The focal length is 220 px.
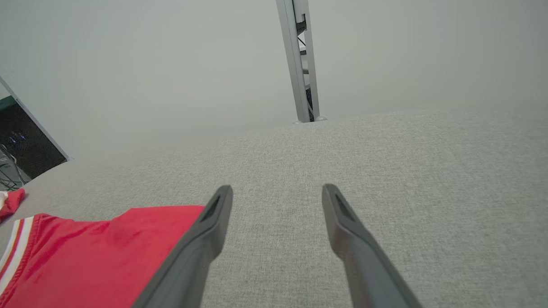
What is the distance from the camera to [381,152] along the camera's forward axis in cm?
25.9

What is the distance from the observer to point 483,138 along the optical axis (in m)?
0.249

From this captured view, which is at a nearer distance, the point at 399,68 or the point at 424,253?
the point at 424,253

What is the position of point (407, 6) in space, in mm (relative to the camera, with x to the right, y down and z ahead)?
(280, -312, 458)

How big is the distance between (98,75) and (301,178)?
0.729 metres

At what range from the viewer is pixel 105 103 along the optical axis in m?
0.700

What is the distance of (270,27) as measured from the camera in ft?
1.710

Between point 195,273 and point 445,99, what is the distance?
701 mm

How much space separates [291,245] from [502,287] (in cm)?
13.7

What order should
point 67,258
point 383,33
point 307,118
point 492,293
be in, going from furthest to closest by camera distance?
point 307,118 > point 383,33 > point 67,258 > point 492,293

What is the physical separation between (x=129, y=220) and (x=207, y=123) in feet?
1.707

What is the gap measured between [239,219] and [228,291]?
0.212 ft

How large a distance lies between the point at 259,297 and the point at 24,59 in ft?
3.217

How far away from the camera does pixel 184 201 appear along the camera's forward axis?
0.822 ft

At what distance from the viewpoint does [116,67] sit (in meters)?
0.622

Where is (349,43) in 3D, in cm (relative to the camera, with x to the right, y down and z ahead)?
(17.6, -25.9, 52.0)

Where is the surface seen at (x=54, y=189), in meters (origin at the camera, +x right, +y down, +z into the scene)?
(-0.391, 0.064, 0.380)

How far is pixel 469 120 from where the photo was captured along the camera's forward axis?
291 millimetres

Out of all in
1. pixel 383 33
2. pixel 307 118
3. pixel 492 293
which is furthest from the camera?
pixel 307 118

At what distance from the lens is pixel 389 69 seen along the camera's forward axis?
0.540 metres

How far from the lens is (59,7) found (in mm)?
538

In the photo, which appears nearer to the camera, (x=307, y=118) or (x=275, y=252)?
(x=275, y=252)

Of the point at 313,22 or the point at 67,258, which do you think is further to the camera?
the point at 313,22
